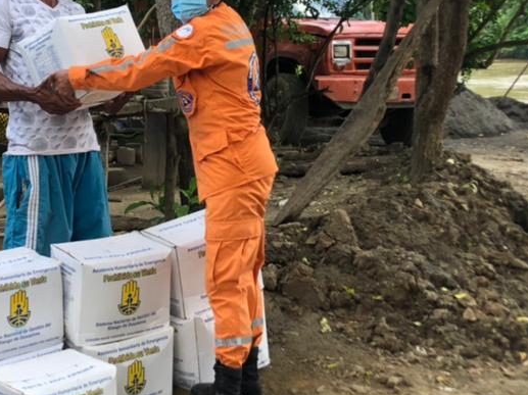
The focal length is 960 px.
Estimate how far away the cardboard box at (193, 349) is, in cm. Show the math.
Edges: (193, 315), (195, 385)
True span ≈ 30.5 cm
Apparent span = sqrt((195 - 193)^2 + (385 - 315)^2) = 70 px
Depth = focal length * true span / apparent span = 960 * 30.5 / 70 = 418.3 cm
